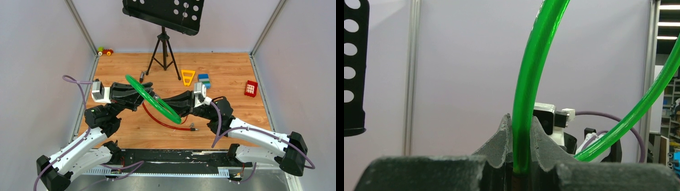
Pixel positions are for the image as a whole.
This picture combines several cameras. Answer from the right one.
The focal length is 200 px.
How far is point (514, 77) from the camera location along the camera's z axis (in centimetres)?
83.8

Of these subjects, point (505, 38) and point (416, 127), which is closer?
point (505, 38)

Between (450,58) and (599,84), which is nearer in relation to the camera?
(599,84)

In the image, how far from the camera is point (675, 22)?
3.296m

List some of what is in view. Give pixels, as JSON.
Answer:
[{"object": "green cable", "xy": [532, 68]}]

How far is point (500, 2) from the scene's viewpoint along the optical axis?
84.9cm

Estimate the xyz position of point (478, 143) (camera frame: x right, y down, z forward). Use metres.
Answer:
(-0.148, 0.212, 0.883)

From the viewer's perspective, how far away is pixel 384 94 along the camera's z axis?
82.1cm

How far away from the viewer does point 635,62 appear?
0.722 m

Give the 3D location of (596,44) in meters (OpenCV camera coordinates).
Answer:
(0.337, -0.201, 0.754)

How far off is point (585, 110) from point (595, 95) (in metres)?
0.072

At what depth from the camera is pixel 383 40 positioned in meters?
0.796

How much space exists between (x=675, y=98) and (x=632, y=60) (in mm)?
5317

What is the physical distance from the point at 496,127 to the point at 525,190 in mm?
759

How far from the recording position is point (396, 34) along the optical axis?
33.65 inches

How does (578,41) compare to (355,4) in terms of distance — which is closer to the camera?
(355,4)

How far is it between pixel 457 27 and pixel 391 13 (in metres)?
0.257

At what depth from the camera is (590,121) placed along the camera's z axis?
766mm
